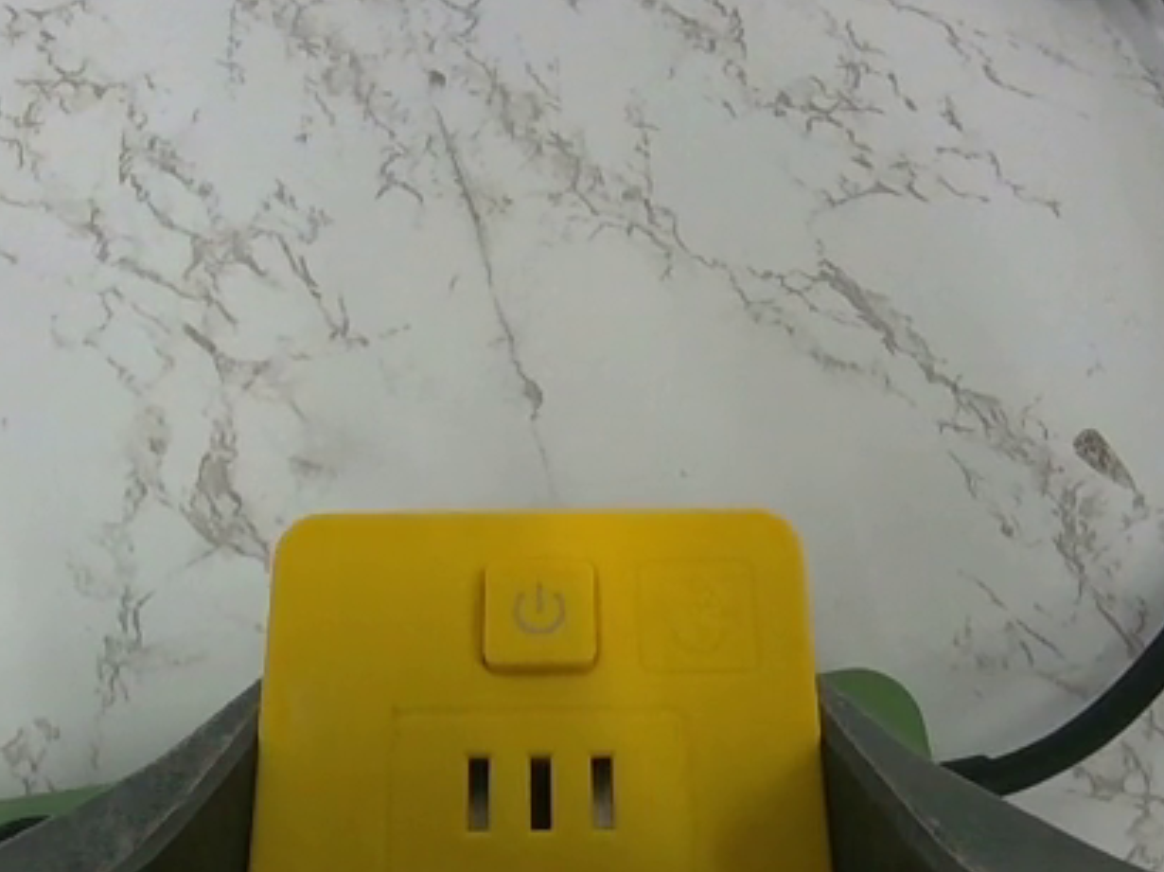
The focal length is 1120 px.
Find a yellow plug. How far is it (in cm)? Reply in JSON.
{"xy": [543, 847], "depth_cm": 11.0}
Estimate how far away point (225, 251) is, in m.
0.266
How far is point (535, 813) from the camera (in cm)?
11.3
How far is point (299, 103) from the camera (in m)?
0.280
